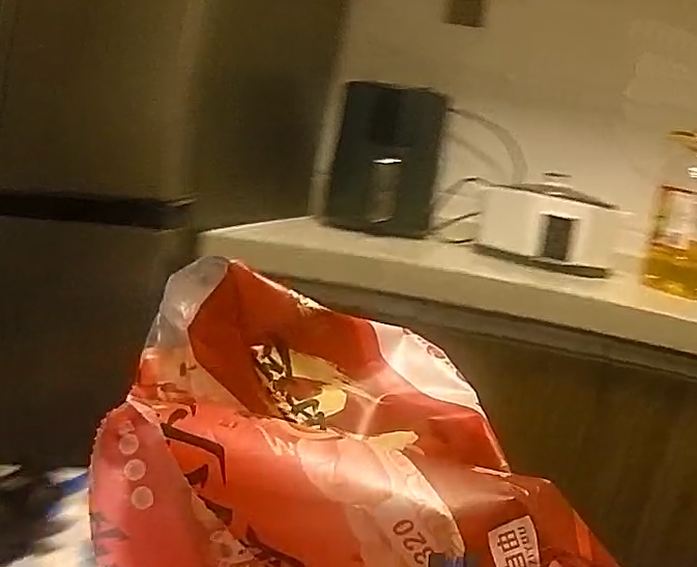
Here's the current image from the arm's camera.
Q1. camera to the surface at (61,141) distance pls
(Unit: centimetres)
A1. Its depth is about 88 centimetres.

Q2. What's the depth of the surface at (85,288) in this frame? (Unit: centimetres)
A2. 90 centimetres or so.

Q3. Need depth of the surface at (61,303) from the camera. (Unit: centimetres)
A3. It's 91 centimetres away.

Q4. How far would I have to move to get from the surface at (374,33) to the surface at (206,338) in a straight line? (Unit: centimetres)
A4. It comes to 141 centimetres.

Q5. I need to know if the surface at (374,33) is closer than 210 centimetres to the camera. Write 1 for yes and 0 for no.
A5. 1

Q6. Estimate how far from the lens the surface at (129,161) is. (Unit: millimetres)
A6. 859 millimetres or so.

